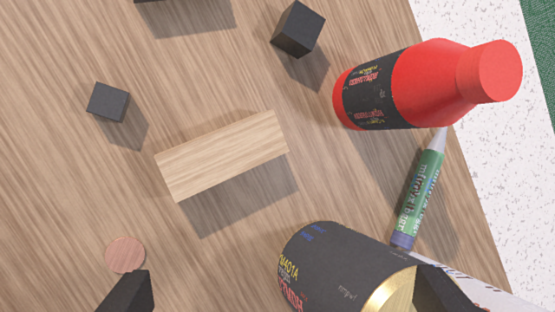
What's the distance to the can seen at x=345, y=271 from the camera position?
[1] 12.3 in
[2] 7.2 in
2
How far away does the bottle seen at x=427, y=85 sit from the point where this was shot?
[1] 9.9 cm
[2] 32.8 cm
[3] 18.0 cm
3
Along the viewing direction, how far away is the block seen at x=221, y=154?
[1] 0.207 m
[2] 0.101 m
1
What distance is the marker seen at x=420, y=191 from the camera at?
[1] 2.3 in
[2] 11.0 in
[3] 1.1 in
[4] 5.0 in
2
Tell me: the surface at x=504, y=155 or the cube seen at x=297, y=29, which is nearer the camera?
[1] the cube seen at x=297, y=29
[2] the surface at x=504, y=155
1
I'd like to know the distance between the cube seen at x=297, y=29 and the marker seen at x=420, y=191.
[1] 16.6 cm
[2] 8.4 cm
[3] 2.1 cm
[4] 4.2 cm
1
